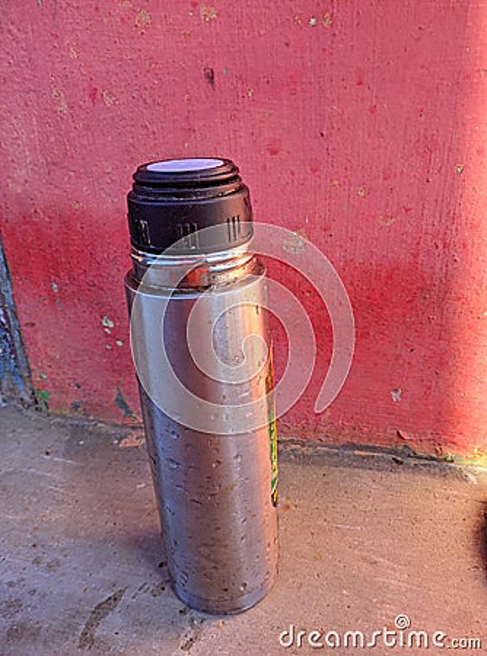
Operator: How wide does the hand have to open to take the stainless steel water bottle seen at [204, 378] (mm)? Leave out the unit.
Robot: 71
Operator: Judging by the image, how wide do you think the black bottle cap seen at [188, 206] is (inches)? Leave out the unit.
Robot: 2.4
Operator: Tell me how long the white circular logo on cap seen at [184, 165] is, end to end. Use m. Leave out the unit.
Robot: 0.039
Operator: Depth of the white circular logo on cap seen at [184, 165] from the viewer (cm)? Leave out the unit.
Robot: 46.1
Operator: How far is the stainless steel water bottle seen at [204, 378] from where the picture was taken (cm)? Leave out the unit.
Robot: 47.2
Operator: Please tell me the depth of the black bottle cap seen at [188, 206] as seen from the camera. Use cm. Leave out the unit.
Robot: 44.0
